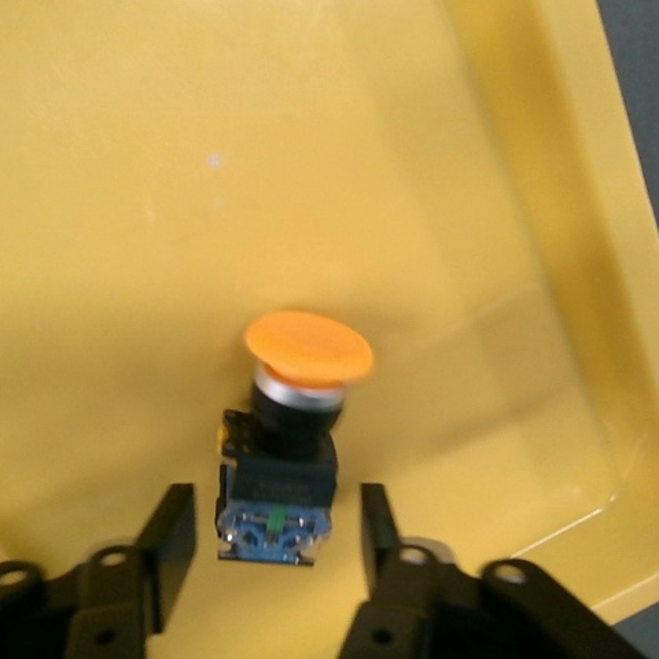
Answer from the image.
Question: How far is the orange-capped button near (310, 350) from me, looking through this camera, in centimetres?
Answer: about 15 centimetres

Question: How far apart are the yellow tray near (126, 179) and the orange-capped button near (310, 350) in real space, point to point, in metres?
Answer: about 0.07 metres

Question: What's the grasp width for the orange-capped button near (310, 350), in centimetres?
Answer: about 4 centimetres

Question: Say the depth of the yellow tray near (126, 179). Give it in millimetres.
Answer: about 155 millimetres

